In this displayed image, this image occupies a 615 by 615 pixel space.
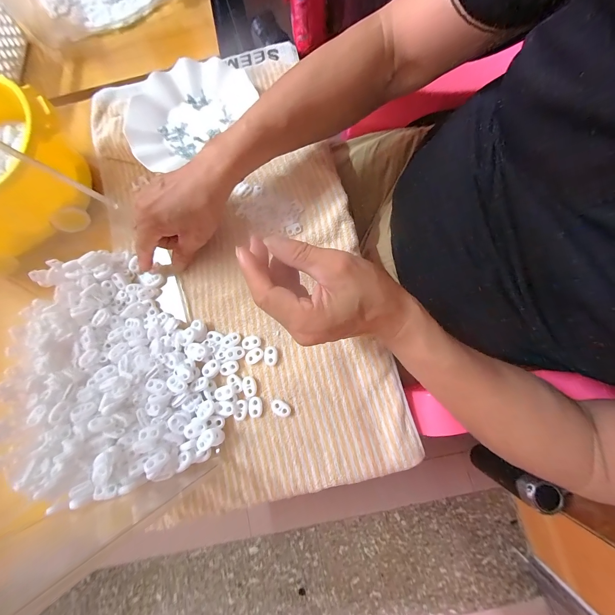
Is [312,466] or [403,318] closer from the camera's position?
[403,318]

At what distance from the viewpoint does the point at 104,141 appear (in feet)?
1.315

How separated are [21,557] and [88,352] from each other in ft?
2.647

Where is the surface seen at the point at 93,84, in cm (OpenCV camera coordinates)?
(-34.2, -35.6, 43.7)

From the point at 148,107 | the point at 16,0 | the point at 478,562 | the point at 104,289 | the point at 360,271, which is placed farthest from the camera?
the point at 478,562

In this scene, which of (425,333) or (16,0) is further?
(16,0)

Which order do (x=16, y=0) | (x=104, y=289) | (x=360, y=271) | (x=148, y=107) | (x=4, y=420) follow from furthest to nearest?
(x=16, y=0) → (x=148, y=107) → (x=104, y=289) → (x=4, y=420) → (x=360, y=271)

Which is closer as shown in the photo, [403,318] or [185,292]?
[403,318]

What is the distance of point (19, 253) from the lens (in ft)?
1.189

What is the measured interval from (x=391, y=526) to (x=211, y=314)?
0.770 meters

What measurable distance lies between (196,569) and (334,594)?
0.373 m

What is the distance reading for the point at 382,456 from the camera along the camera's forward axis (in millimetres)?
296

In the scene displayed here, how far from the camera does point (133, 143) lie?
0.373m

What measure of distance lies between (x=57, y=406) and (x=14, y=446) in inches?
1.65

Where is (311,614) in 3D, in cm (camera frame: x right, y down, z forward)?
(1.0, 81.7, 72.9)

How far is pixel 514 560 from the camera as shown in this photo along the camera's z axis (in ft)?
2.222

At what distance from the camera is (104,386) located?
283mm

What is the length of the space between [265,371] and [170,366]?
0.348 ft

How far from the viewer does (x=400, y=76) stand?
0.302 m

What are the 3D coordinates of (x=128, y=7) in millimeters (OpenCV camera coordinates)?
(-296, -495, 453)

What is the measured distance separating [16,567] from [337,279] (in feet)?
3.620

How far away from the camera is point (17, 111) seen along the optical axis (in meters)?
0.348

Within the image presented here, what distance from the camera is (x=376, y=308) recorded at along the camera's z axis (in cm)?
20.5
